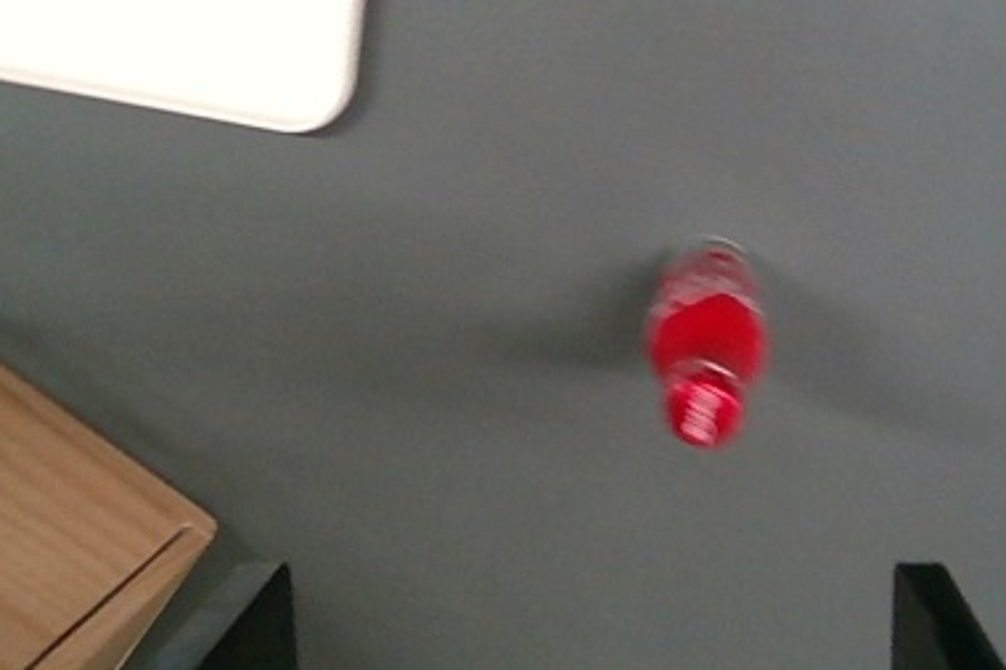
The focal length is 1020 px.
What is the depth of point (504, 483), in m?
0.60
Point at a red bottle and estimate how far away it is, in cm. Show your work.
Pixel: (705, 332)
Opposite edges: (652, 361), (765, 330)
Size in pixels = √((765 - 652)² + (361 - 330)²) = 117 px
Real size ≈ 5.3 cm
Distance from the camera = focal length × real size / size in pixels = 1020 × 5.3 / 117 = 46.2 cm
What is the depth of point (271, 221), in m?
0.58
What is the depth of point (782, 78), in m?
0.54
